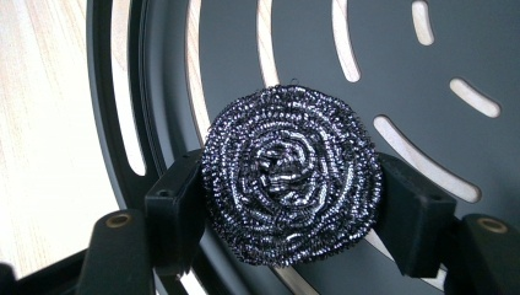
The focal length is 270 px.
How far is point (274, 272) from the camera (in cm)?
12.3
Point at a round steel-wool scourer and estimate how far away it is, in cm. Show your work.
Pixel: (293, 175)
Opposite edges: (269, 89), (312, 259)
Size in the image = sqrt((312 - 269)**2 + (259 - 89)**2) = 175 px
True size ~ 4.9 cm
Distance = focal length * true size / size in the image = 270 * 4.9 / 175 = 7.6 cm
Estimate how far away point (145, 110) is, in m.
0.141
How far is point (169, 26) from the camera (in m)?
0.149
